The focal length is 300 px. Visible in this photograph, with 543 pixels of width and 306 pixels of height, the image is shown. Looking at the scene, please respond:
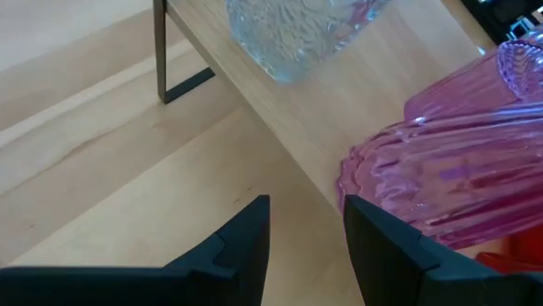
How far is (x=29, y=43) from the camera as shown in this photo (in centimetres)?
27.3

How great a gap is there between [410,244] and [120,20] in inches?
13.25

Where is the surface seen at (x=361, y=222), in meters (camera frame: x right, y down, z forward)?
(0.026, 0.020, 0.087)

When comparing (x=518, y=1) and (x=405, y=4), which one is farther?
(x=518, y=1)

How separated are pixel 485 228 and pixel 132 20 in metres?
0.34

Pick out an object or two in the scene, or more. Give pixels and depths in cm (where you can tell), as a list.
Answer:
- clear vase (294, 21)
- pink vase (462, 180): 14.7 cm

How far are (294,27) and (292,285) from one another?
0.803ft

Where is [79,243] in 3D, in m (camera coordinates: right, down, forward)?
(-0.156, 0.073, 0.247)

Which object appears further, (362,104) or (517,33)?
(517,33)

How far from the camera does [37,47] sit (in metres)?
0.27

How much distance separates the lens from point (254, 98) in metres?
0.17

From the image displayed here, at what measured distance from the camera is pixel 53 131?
0.26 metres

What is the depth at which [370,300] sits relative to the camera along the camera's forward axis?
8.2cm

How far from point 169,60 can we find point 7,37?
13.4 centimetres

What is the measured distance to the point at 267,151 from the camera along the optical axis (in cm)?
31.8

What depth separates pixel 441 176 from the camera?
151mm

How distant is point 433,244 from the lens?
0.222 feet

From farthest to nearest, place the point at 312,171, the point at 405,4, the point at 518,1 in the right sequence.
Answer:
the point at 518,1, the point at 405,4, the point at 312,171
